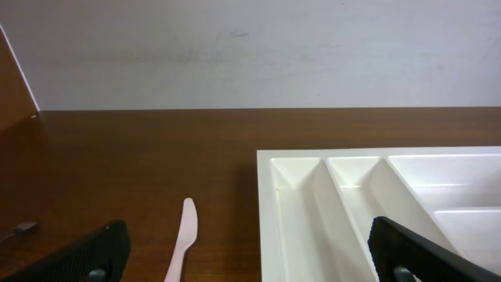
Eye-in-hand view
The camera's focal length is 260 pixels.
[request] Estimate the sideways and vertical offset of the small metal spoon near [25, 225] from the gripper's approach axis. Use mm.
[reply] Move 277 millimetres left and 157 millimetres down.
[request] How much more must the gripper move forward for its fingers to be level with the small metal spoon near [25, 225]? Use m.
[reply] 0.160 metres.
